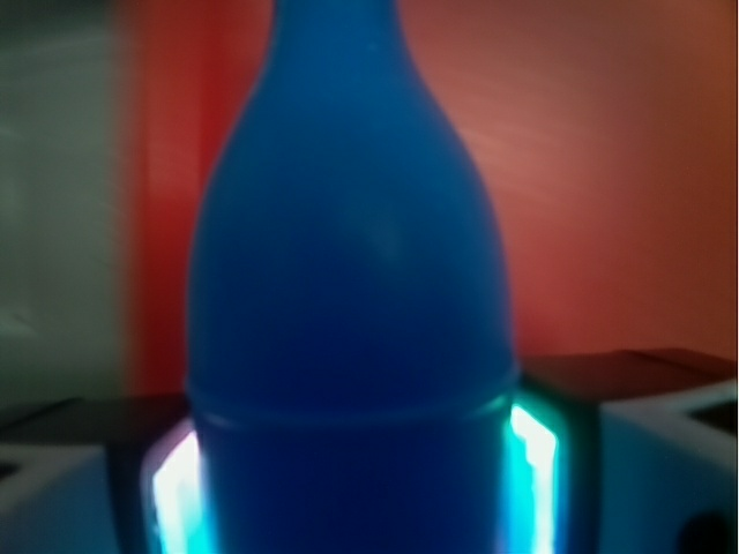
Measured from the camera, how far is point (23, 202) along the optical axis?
0.095 meters

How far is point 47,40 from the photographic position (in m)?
0.089

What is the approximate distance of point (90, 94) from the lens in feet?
0.297

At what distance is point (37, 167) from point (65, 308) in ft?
0.125

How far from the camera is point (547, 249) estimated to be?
0.092m

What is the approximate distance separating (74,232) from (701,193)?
16.3 cm

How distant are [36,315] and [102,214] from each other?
3.6cm

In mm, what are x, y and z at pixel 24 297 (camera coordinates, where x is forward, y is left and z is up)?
(99, 91, -4)

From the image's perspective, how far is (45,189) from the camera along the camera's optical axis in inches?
3.72

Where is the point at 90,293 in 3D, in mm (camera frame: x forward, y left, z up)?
(97, 69, -3)

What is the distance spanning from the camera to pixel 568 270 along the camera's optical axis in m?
0.092

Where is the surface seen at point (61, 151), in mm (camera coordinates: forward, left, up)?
(93, 75, 34)

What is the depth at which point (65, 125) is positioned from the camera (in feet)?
0.302

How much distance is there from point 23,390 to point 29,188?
0.057 meters

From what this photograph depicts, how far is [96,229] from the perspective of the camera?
0.312 feet

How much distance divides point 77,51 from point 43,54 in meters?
0.011

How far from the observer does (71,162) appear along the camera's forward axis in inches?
3.67
